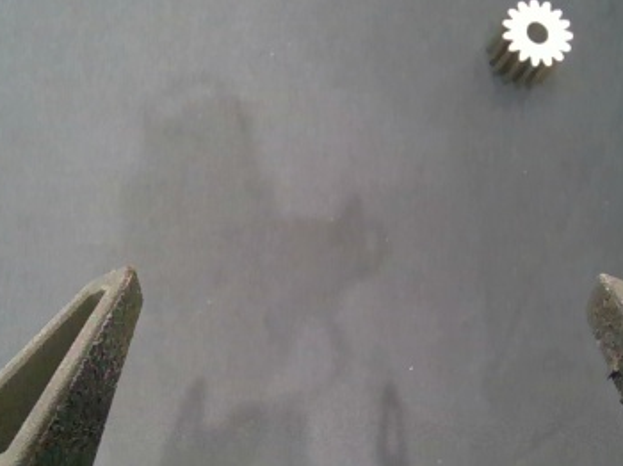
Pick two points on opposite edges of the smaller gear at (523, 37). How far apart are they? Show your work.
Real size ≈ 4.0 cm
Endpoints: (503, 22), (557, 63)
Apparent size = √((557 - 503)² + (63 - 22)²) = 68 px
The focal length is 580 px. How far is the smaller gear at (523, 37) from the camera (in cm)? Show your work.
Depth = focal length · real size / apparent size = 580 · 4.0 / 68 = 34.1 cm
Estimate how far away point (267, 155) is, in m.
0.336
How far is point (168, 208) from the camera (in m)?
0.325
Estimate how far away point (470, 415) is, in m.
0.328
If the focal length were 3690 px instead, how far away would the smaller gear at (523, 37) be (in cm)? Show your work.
Depth = focal length · real size / apparent size = 3690 · 4.0 / 68 = 217.1 cm
